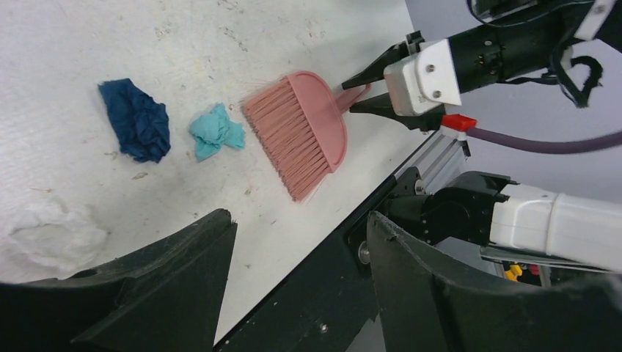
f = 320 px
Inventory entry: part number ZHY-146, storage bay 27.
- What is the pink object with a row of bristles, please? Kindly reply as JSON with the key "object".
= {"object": "hand brush"}
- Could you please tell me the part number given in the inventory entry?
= ZHY-146
- Is the dark blue scrap at pixel column 135, row 119 on the gripper's right or left side?
= left
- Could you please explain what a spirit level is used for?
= A spirit level is used to check whether a surface is perfectly horizontal or vertical.
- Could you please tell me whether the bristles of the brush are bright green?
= No, the bristles of the brush are a pinkish-red colour.
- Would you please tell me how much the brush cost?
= Sorry, the photo can't show that.
